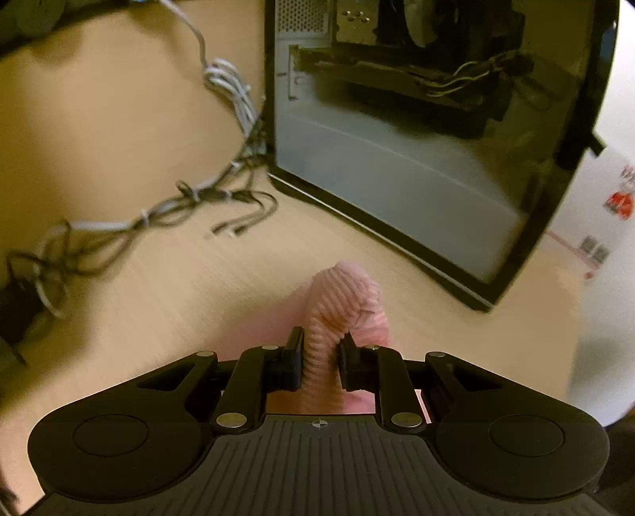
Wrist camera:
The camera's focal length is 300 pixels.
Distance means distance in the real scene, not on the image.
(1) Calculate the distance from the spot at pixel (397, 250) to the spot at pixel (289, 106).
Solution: approx. 0.237 metres
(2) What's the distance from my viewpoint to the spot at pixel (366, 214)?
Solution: approx. 0.357 metres
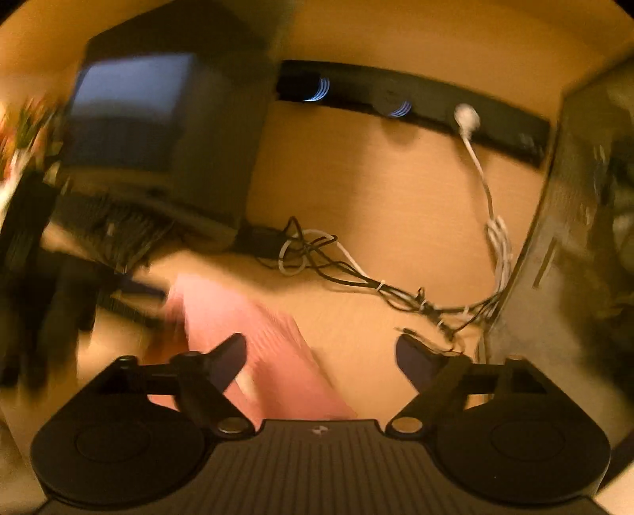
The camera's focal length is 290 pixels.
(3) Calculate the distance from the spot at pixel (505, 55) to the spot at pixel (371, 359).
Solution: approx. 0.564 metres
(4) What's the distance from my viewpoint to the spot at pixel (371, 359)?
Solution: approx. 0.379 metres
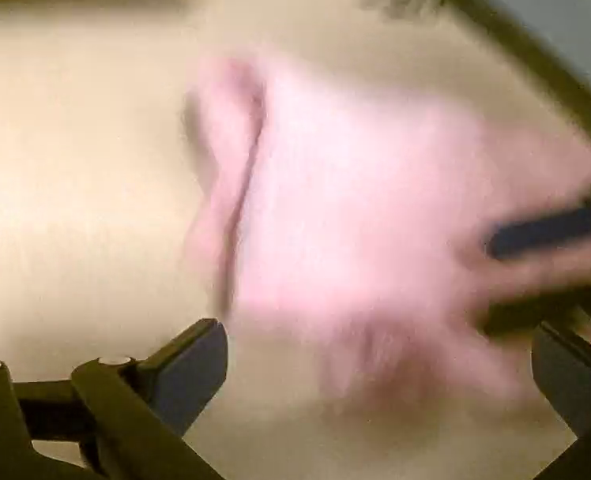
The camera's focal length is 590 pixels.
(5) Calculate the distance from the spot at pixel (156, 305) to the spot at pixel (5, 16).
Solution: approx. 0.246 metres
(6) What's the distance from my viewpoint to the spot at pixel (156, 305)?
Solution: approx. 0.261 metres
